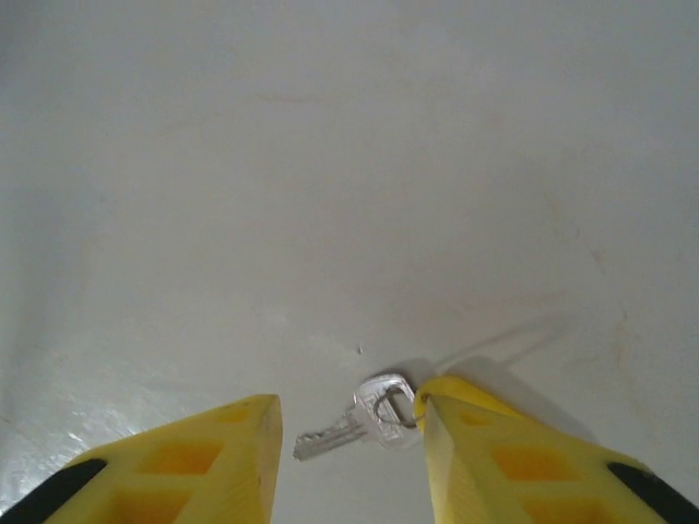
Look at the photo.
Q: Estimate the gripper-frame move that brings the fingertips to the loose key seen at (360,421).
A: 0.1 in to the right, 1.5 in down, 1.3 in forward.
